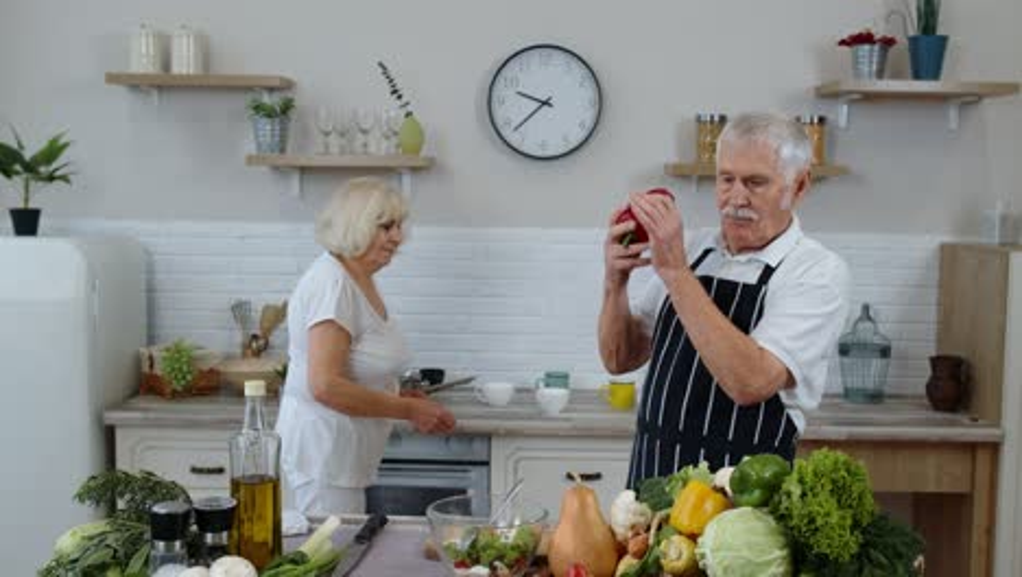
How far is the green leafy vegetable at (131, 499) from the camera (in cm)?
205.3
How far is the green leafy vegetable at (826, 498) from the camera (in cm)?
168.4
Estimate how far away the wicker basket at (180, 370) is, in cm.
464.1
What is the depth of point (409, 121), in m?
4.672
